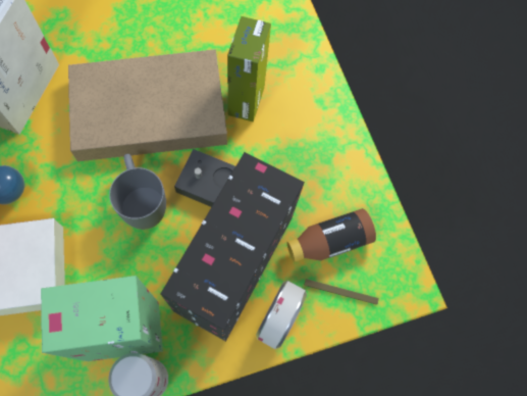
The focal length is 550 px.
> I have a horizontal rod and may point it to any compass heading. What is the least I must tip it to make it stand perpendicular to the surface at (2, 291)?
90 degrees
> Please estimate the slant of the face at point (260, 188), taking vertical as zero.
90 degrees
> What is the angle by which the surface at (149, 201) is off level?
0 degrees
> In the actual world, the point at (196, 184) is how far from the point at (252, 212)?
17 centimetres
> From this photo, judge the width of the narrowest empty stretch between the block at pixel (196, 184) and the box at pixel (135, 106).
1 centimetre
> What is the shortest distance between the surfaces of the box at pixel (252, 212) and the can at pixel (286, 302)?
3 centimetres
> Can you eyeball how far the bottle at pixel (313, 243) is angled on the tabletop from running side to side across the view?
20 degrees
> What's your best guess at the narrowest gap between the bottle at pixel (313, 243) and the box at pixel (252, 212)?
1 centimetre
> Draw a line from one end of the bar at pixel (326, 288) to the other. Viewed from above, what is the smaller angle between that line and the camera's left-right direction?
14 degrees
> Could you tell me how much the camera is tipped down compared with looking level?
71 degrees
